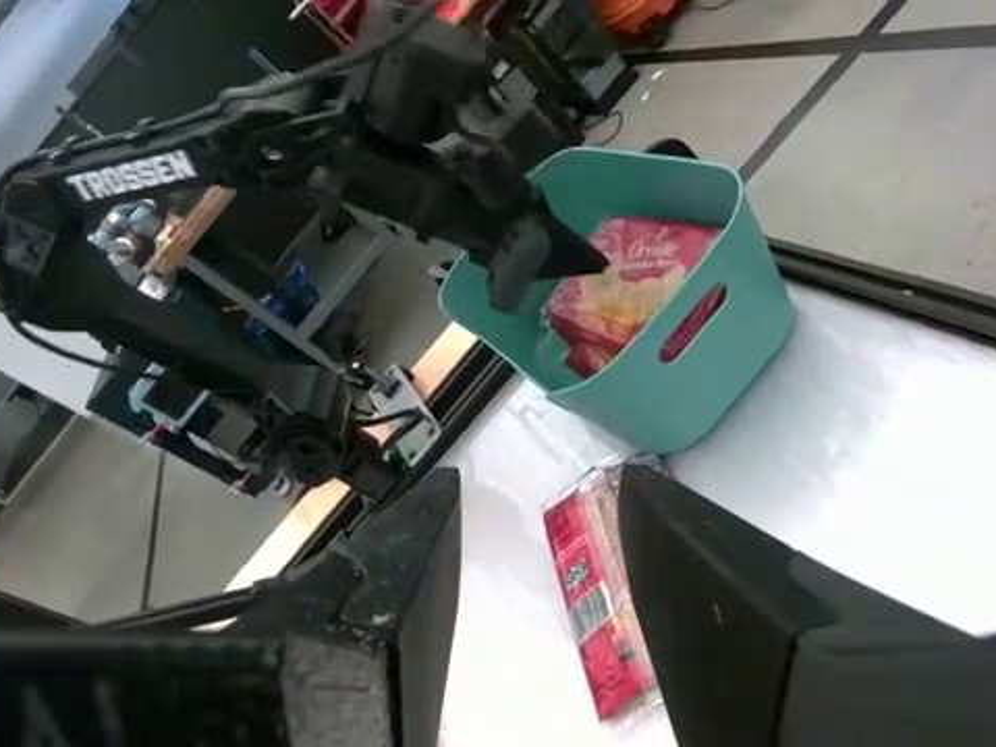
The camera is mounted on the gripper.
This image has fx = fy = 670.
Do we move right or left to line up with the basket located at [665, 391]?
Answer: Right.
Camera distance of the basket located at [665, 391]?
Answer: 41.9cm.
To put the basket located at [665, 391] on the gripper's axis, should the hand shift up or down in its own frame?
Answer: Down.
